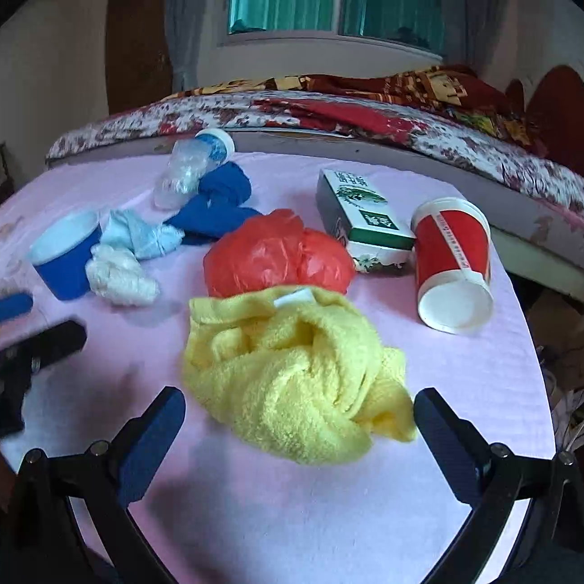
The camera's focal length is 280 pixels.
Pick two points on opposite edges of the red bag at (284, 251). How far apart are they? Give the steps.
Actual span: about 8.6 cm
Opposite edges: (206, 254), (346, 250)
Span in the image = sqrt((346 - 206)^2 + (254 - 250)^2) = 140 px
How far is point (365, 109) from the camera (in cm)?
44.0
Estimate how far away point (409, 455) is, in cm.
11.7
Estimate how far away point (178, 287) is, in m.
0.195
